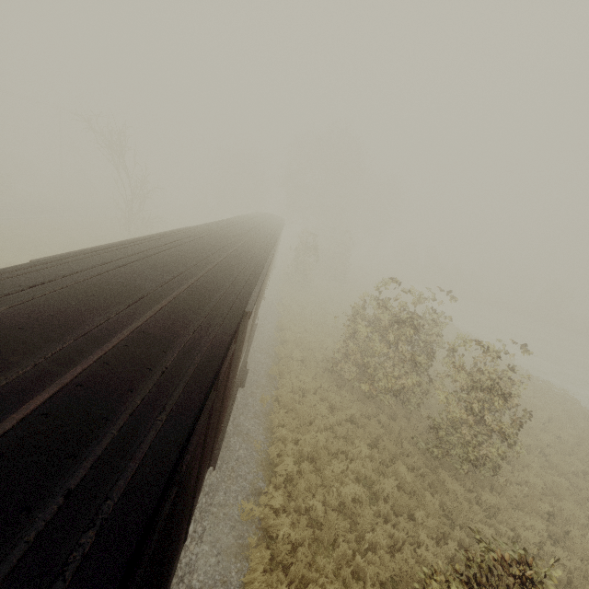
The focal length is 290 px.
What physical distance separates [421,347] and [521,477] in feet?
18.5

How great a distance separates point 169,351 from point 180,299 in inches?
53.8

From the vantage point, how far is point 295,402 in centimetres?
1178

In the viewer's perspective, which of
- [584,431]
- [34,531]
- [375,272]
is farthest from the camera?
[375,272]

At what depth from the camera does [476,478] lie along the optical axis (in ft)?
33.7

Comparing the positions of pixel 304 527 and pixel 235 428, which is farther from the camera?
pixel 235 428

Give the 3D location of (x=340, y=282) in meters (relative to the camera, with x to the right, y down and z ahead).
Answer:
(5.00, -1.26, 32.34)

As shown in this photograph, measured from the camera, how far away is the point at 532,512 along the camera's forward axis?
937 centimetres

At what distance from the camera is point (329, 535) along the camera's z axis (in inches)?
287

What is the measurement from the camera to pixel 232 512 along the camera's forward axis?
22.0ft

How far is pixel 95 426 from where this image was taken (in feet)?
6.73

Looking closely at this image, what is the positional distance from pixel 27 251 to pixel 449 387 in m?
26.9

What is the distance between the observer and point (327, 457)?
9008 millimetres

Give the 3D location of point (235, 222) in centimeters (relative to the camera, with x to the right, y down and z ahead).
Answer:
(-322, -392, 1600)

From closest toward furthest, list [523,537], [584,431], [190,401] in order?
[190,401] < [523,537] < [584,431]

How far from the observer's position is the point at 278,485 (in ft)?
26.4

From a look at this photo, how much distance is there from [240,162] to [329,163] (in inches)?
753

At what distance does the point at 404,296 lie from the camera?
34.8 metres

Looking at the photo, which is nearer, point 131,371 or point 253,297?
point 131,371

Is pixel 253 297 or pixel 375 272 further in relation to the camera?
pixel 375 272
